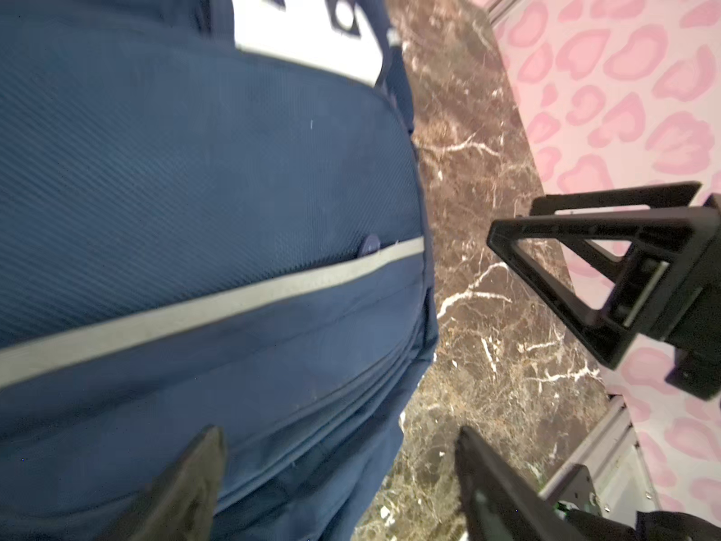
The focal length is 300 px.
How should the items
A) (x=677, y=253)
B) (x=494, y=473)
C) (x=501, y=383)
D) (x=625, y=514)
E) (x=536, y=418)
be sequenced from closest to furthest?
(x=494, y=473) < (x=677, y=253) < (x=501, y=383) < (x=536, y=418) < (x=625, y=514)

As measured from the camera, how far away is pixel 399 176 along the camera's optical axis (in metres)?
0.211

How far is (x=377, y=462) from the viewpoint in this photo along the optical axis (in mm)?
210

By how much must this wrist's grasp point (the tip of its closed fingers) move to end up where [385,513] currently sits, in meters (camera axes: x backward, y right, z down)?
(-0.143, 0.027, 0.126)

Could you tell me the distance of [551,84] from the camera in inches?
23.90

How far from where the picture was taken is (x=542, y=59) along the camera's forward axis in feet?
2.006

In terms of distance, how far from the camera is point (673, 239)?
0.389ft

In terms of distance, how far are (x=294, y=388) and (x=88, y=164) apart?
0.122 m

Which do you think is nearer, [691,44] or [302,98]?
[302,98]

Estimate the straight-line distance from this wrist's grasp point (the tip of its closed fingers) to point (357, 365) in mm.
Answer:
85

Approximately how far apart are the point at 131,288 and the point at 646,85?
0.727 meters

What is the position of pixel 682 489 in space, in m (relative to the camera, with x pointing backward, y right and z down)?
(-0.529, 0.511, 0.327)

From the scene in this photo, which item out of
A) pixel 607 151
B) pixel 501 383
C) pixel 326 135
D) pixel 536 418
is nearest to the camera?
pixel 326 135

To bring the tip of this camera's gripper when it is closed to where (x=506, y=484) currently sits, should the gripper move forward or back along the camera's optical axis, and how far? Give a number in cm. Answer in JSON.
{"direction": "back", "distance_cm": 2.3}

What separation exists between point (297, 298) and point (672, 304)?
15.0cm

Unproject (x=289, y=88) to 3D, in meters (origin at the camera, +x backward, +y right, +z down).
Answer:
(-0.150, -0.037, -0.086)

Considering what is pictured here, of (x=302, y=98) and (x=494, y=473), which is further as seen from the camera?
(x=302, y=98)

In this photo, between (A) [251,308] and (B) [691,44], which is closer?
(A) [251,308]

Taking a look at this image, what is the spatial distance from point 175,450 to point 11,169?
108 millimetres

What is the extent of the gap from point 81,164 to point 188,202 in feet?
0.113

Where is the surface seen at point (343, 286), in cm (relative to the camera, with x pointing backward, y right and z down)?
(-17.0, -1.1, 0.9)

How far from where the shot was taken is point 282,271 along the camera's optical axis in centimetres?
14.8

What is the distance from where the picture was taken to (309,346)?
15.9 cm

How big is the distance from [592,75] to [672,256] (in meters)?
0.615

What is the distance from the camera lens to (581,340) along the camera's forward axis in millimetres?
143

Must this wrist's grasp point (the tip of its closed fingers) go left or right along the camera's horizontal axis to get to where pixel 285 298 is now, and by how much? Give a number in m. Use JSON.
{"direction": "left", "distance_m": 0.029}

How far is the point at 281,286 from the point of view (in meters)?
0.146
